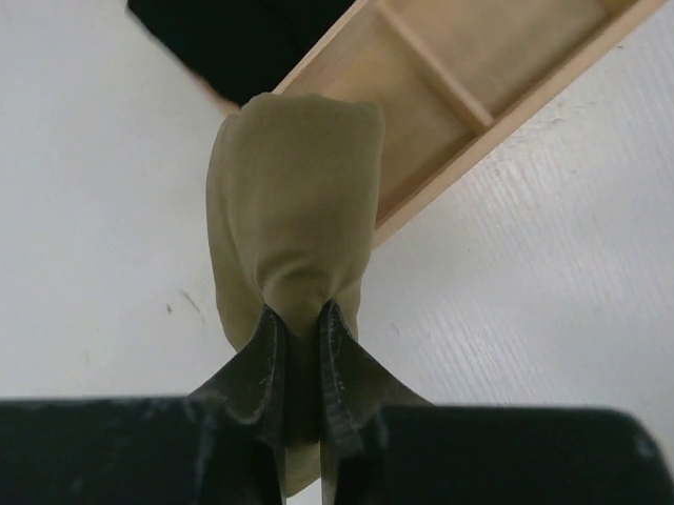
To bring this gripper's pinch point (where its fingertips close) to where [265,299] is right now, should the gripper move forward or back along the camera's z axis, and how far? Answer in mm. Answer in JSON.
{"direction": "back", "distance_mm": 24}

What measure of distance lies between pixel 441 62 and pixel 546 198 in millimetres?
87

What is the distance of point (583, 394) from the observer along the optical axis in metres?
0.250

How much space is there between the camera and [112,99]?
0.269 meters

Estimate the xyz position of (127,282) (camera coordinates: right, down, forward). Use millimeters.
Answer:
(-137, 20, 289)

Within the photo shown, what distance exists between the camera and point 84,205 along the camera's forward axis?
0.285 metres

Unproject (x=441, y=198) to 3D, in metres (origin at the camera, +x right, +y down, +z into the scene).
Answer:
(0.055, -0.029, 0.246)

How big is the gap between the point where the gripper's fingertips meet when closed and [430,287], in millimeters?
123

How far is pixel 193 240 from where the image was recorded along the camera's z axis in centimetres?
27.6

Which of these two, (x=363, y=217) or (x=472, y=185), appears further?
(x=472, y=185)

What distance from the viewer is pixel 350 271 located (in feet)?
0.428

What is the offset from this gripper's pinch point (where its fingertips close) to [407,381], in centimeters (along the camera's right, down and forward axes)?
(5.1, 5.6, 11.8)

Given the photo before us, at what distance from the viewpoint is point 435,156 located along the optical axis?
0.743 ft

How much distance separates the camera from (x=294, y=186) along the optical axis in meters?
0.126

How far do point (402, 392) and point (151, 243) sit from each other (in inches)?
9.51

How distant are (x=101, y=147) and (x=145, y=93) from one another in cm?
4.6

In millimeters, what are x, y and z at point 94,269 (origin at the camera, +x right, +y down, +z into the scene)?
(-162, 12, 292)

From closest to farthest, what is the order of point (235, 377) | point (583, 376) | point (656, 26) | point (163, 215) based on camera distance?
point (235, 377) < point (656, 26) < point (583, 376) < point (163, 215)

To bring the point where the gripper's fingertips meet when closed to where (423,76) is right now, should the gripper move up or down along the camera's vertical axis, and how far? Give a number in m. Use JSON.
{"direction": "up", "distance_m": 0.104}

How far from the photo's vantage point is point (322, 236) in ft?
0.415

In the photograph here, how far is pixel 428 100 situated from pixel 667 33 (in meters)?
0.111

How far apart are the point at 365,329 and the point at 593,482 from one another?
0.237m

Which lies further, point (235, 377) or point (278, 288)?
point (278, 288)

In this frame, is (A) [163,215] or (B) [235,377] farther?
(A) [163,215]

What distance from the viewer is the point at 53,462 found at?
0.029 meters

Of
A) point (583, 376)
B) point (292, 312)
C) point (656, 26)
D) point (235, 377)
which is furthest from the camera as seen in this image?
point (583, 376)

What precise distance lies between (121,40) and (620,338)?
324 mm
